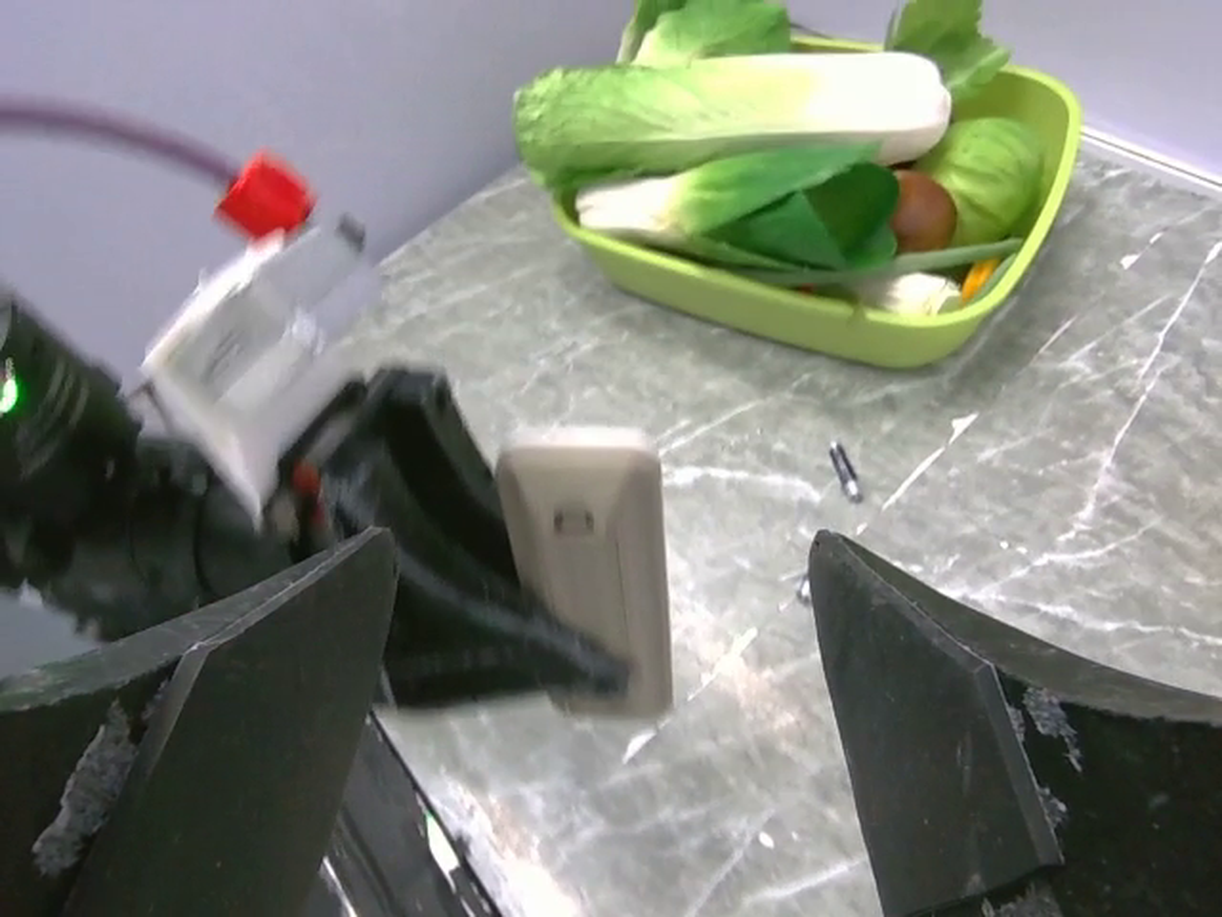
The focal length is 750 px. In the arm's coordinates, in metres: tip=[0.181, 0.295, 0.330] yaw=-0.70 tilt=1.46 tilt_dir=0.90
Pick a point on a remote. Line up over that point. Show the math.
Remote: pixel (579, 488)
Spot straight below the gripper: (744, 801)
Offset right in the picture ≈ -0.019 m
Offset up in the picture ≈ 0.043 m
Picture right, in the arm's axes = (cos(yaw), sin(yaw)) = (cos(-0.70), sin(-0.70)) = (0.765, -0.644)
Picture up, in the arm's axes = (-sin(yaw), cos(yaw)) = (0.644, 0.765)
Move = offset right * picture right + offset up * picture up = -0.019 * (0.765, -0.644) + 0.043 * (0.644, 0.765) = (0.013, 0.045) m
Target = tip + move = (0.181, 0.295) + (0.013, 0.045) = (0.194, 0.340) m
Distance to move = sqrt(0.013^2 + 0.045^2) = 0.047 m
Already lined up (within 0.02 m)? 0.047 >= 0.02, so no
